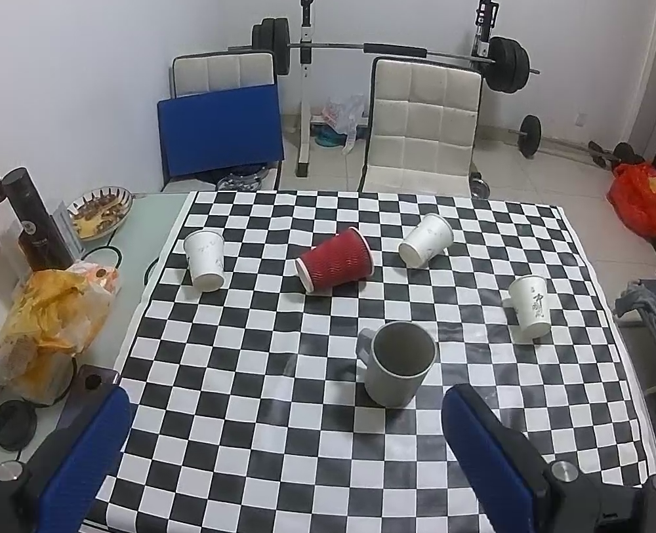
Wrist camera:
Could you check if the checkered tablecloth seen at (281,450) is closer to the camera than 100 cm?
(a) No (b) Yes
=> b
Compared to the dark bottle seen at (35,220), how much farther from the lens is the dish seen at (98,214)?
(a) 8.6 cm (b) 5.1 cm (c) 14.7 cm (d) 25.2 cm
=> d
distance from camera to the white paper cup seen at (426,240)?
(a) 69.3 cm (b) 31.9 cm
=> a
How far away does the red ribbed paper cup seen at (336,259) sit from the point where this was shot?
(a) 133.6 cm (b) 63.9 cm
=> b
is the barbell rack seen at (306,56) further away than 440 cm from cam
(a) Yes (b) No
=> b
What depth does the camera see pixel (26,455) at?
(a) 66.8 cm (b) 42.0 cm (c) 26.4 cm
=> b
